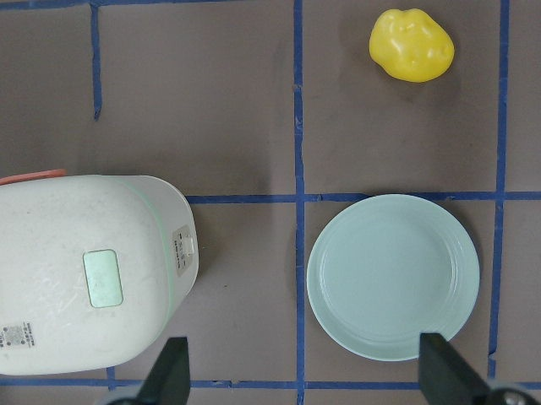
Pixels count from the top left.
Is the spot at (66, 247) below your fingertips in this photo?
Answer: no
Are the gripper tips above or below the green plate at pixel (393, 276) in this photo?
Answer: below
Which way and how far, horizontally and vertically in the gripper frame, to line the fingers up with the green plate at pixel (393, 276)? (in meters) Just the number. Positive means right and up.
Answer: [0.135, -0.062]
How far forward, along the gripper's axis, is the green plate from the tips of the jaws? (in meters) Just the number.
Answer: 0.315
